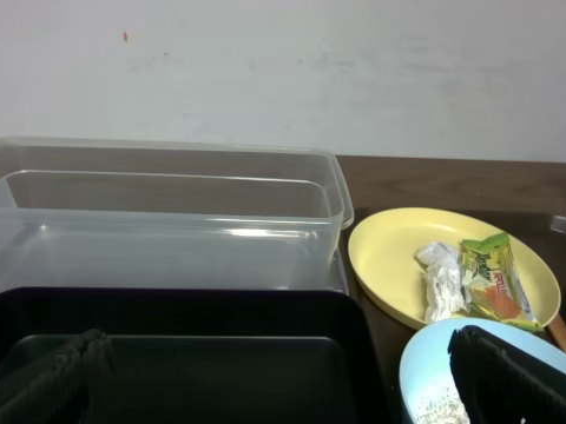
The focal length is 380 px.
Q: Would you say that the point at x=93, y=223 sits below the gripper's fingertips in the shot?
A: no
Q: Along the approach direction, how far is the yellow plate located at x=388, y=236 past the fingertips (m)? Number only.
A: 0.287
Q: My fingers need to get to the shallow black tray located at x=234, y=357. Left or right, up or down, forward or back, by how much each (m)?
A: left by 0.033, down by 0.147 and forward by 0.135
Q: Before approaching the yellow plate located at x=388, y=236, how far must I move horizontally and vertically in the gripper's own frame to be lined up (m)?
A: right by 0.116 and down by 0.131
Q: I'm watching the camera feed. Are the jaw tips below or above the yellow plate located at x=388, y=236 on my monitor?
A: below
